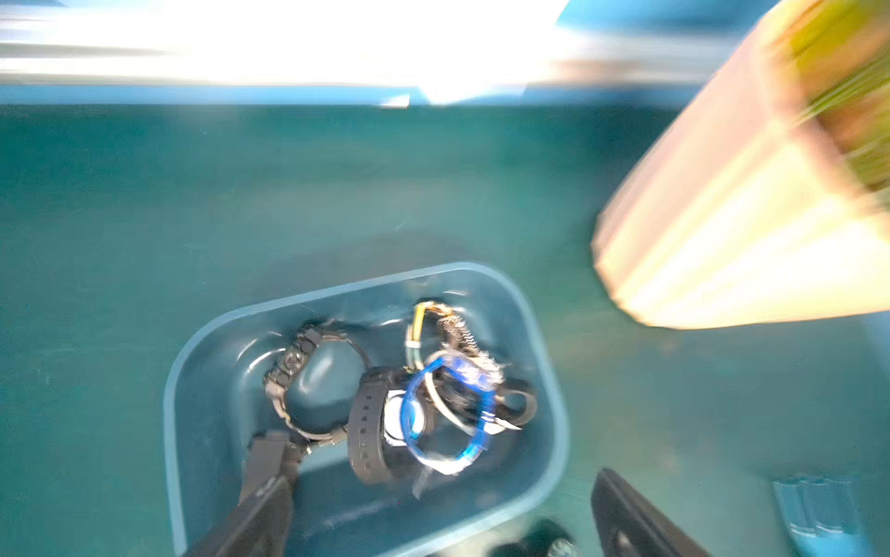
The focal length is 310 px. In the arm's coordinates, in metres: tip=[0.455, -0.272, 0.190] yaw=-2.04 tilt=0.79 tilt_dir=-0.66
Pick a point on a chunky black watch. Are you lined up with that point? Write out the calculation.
Chunky black watch: pixel (371, 431)
Where the gripper would land, going straight down: (406, 427)
Gap right in the image ≈ -0.024 m
Gap up in the image ≈ -0.002 m
Image right, in the arm's axes = (cos(yaw), sin(yaw)) = (cos(-2.04), sin(-2.04)) = (-0.452, -0.892)
Image up, in the arm's axes = (-sin(yaw), cos(yaw)) = (0.892, -0.452)
Move = gap right · image right + gap up · image up = -0.024 · (-0.452, -0.892) + (-0.002) · (0.892, -0.452) = (0.009, 0.022) m
Goal = tip + move = (0.455, -0.272) + (0.009, 0.022) = (0.464, -0.250) m
Distance to move = √(0.009² + 0.022²) = 0.024 m
Lined up (within 0.02 m)? 0.024 ≥ 0.02, so no
